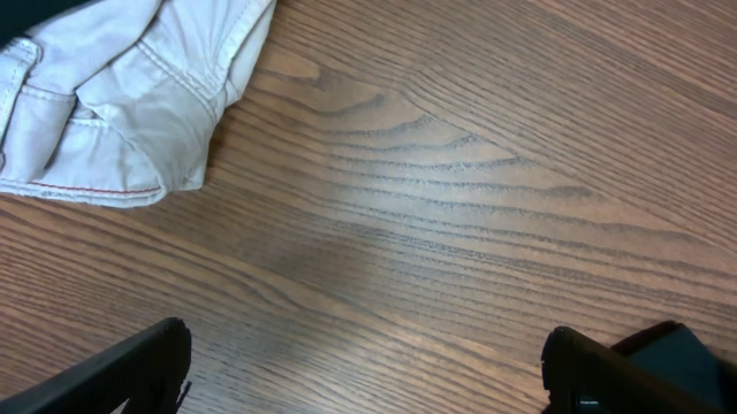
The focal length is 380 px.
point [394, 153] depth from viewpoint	22 centimeters
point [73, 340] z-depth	21 centimeters
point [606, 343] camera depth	25 centimeters
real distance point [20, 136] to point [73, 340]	13 centimeters
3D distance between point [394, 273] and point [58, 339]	19 centimeters
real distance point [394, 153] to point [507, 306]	12 centimeters
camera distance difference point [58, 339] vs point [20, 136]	6 centimeters
